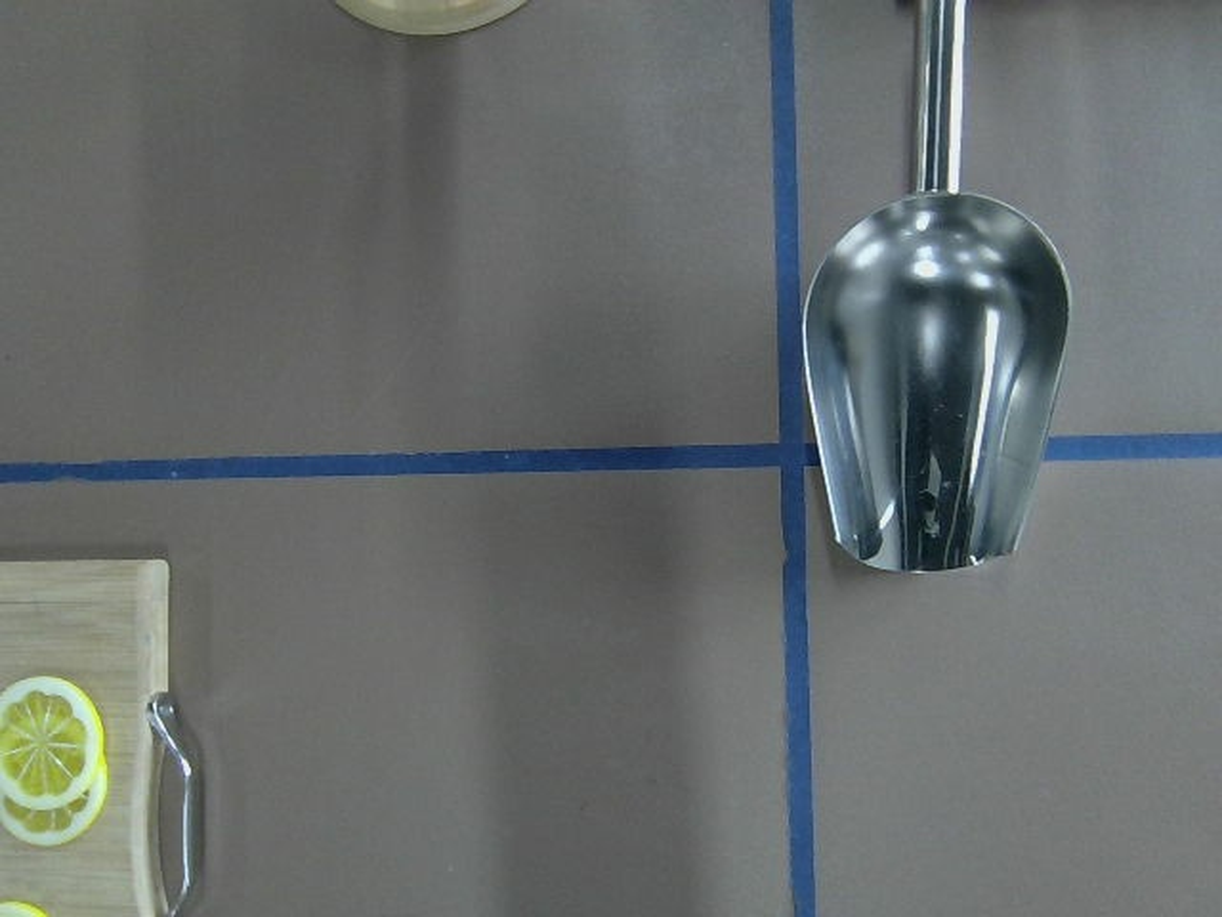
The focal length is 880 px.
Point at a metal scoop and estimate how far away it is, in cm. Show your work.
Pixel: (936, 319)
Edge pixels: (819, 268), (1068, 307)
Size in pixels = sqrt((1068 - 819)^2 + (307 - 268)^2) = 252 px
Real size: about 9.3 cm
Depth = focal length * real size / size in pixels = 880 * 9.3 / 252 = 32.5 cm
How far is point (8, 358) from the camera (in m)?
0.438
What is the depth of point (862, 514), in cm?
35.4
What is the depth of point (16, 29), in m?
0.448
